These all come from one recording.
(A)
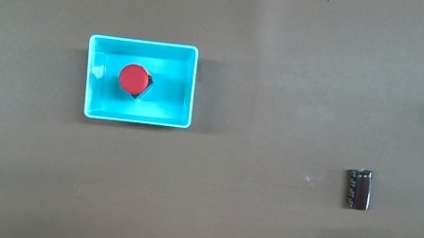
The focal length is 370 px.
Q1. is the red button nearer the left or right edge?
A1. Left

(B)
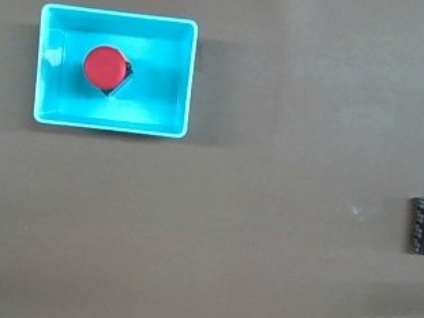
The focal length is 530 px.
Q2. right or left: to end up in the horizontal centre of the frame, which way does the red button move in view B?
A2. Right

